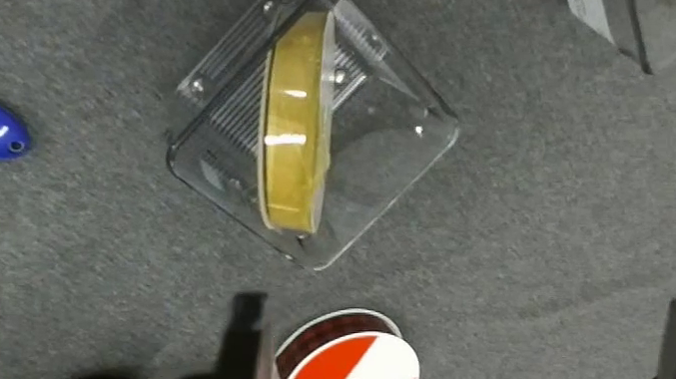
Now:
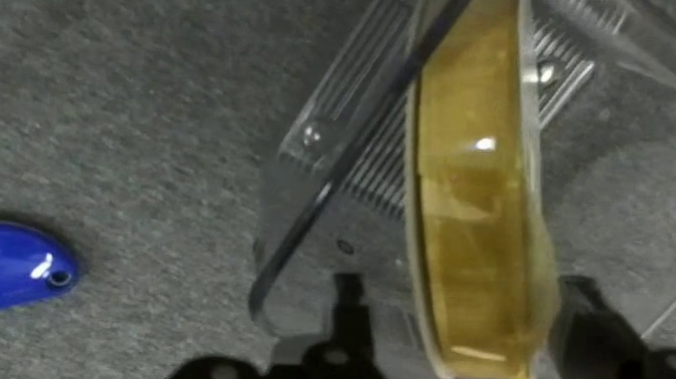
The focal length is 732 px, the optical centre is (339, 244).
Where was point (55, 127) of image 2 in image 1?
[35, 47]
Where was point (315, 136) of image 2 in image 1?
[199, 87]
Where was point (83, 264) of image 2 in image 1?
[31, 141]
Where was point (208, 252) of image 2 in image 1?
[114, 150]
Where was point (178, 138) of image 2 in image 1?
[111, 70]
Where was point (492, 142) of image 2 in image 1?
[305, 94]
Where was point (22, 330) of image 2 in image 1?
out of view
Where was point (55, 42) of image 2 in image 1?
out of view
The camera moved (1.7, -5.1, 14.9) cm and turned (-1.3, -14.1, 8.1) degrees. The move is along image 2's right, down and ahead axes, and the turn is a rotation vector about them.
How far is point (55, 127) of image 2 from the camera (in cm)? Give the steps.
In image 1: (35, 47)
Lens distortion: small
Corrected for the turn = (35, 47) rotated by (1.3, 14.1, -8.1) degrees = (205, 73)
Shift in x = 205 − 55 = 150 px
Pixels from centre = 205 − 339 = -134 px
Depth = (focal length × move right − pixels from centre × move ahead) ÷ shift = (732 × 1.7 − (-134) × 14.9) ÷ 150 = (1244.4 − (-1996.6)) ÷ 150 = 3241 ÷ 150 = 21.6 cm
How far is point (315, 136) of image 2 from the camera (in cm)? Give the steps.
In image 1: (199, 87)
Lens distortion: small
Corrected for the turn = (199, 87) rotated by (1.3, 14.1, -8.1) degrees = (359, 81)
Shift in y = 81 − 136 = -55 px
Pixels from centre = 81 − 244 = -163 px
Depth = (focal length × move down − pixels from centre × move ahead) ÷ shift = (732 × (-5.1) − (-163) × 14.9) ÷ (-55) = (-3733.2 − (-2428.7)) ÷ (-55) = -1304.5 ÷ (-55) = 23.7 cm
